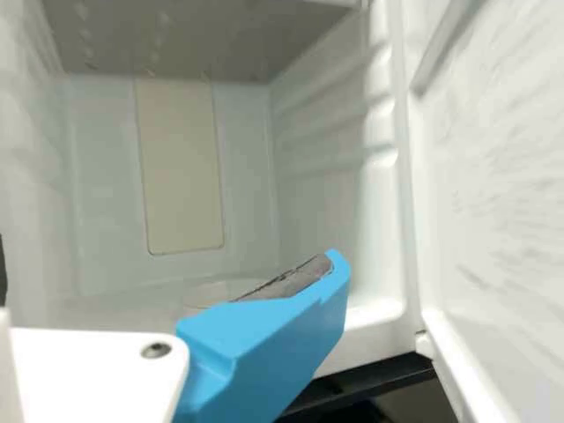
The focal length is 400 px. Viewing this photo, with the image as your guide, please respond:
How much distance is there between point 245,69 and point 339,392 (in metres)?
0.366

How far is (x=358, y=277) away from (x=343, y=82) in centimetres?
18.5

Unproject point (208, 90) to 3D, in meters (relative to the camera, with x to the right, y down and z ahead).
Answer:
(-0.092, -0.151, 0.499)

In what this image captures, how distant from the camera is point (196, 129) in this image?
493 millimetres

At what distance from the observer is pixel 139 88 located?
46.6cm

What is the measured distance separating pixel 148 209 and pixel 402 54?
32.2 centimetres

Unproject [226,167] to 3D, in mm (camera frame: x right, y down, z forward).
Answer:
(-72, -56, 514)

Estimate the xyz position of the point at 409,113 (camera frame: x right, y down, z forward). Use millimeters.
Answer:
(101, -77, 316)

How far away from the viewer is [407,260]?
32.0 cm

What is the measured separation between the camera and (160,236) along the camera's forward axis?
1.569 feet

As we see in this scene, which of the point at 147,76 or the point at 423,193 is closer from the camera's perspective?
the point at 423,193

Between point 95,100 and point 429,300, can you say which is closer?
point 429,300

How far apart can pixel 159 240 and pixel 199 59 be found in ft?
0.702

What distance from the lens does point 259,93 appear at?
52.5 cm

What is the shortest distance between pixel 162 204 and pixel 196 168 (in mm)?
60

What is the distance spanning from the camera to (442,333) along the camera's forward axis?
11.54 inches

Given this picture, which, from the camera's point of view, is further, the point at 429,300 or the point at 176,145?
the point at 176,145

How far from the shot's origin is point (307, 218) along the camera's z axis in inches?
18.56

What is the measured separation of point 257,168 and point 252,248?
0.107 m

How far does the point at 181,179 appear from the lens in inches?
19.24

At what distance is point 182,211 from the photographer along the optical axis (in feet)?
1.611
